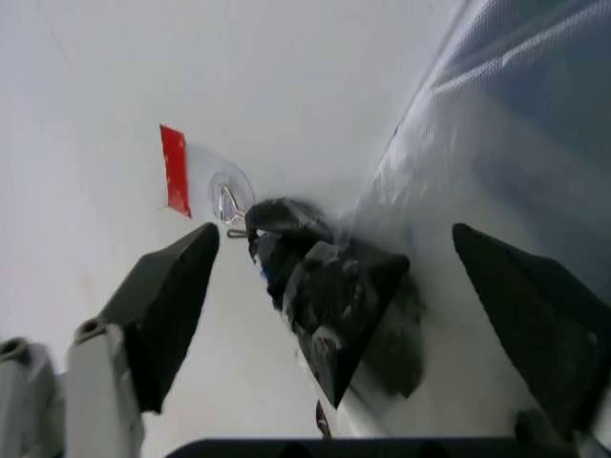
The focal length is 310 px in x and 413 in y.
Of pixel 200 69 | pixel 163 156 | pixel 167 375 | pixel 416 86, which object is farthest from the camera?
pixel 163 156

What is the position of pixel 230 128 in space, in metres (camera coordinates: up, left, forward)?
(0.047, 0.044, 0.191)

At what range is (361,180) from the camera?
0.157 meters

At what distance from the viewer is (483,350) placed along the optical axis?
0.152 metres

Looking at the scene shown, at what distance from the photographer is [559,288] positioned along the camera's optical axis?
3.19 inches

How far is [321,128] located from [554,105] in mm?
94

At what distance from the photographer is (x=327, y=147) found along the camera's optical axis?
0.161 metres

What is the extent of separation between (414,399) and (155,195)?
223 millimetres

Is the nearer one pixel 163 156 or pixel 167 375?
pixel 167 375

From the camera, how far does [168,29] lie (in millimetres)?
191

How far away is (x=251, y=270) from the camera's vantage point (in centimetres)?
22.3

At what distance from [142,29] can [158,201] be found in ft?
0.322

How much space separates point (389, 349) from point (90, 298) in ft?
1.278

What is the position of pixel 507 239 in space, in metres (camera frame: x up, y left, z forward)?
(-0.003, -0.086, 0.129)

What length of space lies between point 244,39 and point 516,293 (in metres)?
0.151

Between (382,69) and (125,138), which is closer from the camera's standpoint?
(382,69)

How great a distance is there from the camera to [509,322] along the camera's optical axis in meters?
0.093

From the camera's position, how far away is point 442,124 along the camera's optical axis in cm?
12.6

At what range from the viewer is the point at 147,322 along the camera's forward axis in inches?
3.19

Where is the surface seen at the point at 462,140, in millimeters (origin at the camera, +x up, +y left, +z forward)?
(27, -65, 124)

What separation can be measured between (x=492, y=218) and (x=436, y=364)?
7.0cm

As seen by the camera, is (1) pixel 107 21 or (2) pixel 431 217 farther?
(1) pixel 107 21

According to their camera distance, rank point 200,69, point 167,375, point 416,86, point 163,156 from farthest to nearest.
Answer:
point 163,156 > point 200,69 > point 416,86 > point 167,375
